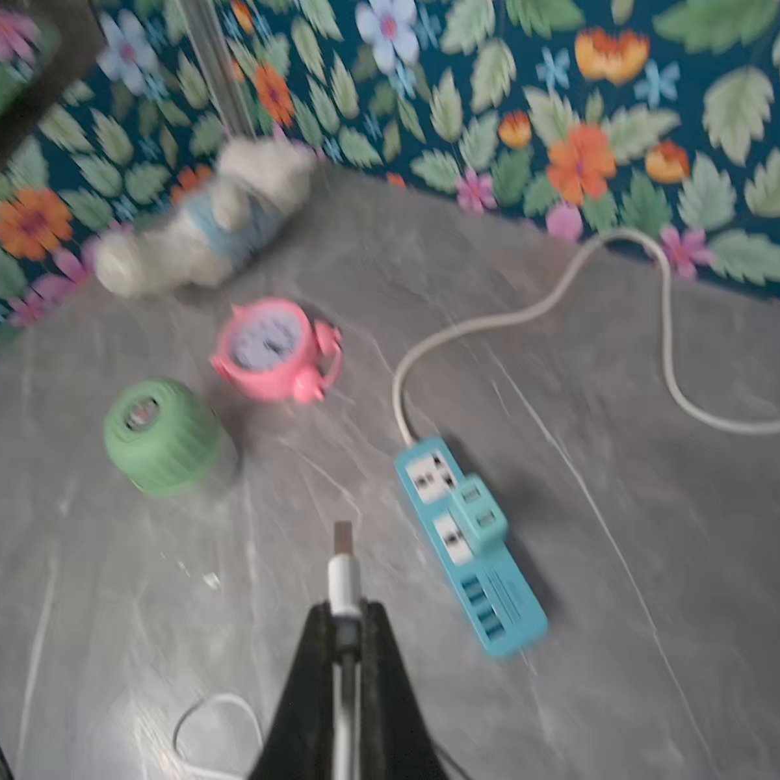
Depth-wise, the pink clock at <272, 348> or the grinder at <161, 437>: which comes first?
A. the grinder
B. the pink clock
A
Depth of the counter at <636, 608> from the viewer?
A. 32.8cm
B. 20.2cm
A
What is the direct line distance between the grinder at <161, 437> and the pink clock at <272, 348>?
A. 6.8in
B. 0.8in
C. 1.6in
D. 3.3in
A
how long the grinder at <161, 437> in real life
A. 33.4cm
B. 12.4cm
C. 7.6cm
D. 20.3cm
B
